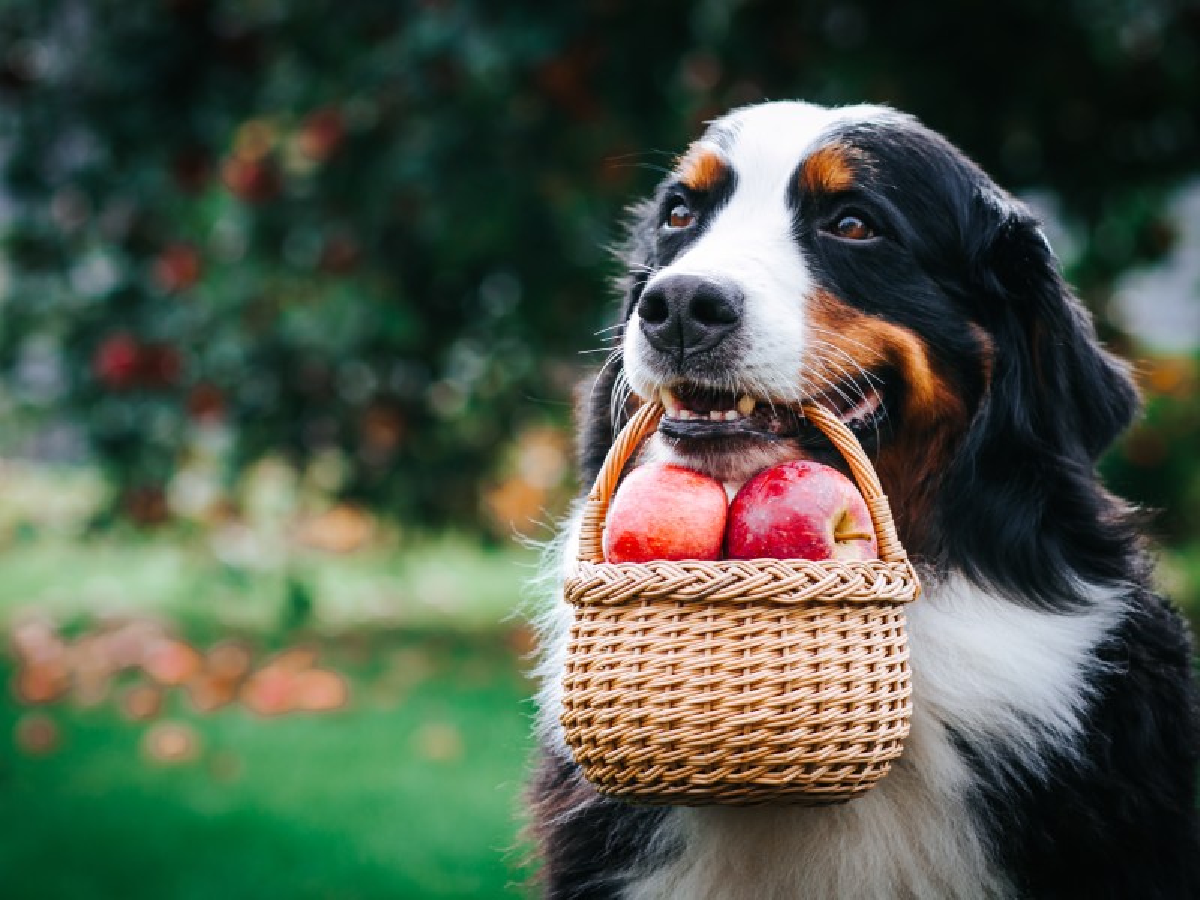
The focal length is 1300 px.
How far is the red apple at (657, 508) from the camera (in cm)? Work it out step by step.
Opposite edges: (606, 511), (728, 511)
Real span ≈ 20.6 cm
Apparent span = 728 - 606 = 122 px
Depth = focal length * real span / apparent span = 1300 * 20.6 / 122 = 219.5 cm
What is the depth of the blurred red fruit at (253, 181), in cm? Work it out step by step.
Opposite edges: (222, 177), (277, 177)
Real span ≈ 24.5 cm
Apparent span = 277 - 222 = 55 px
Depth = focal length * real span / apparent span = 1300 * 24.5 / 55 = 579.1 cm
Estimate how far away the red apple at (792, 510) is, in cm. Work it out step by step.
Opposite edges: (728, 514), (871, 515)
Real span ≈ 24.2 cm
Apparent span = sqrt((871 - 728)^2 + (515 - 514)^2) = 143 px
Depth = focal length * real span / apparent span = 1300 * 24.2 / 143 = 220.0 cm
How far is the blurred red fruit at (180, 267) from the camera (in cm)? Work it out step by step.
Opposite edges: (177, 244), (177, 290)
Real span ≈ 21.7 cm
Apparent span = 290 - 244 = 46 px
Depth = focal length * real span / apparent span = 1300 * 21.7 / 46 = 613.3 cm
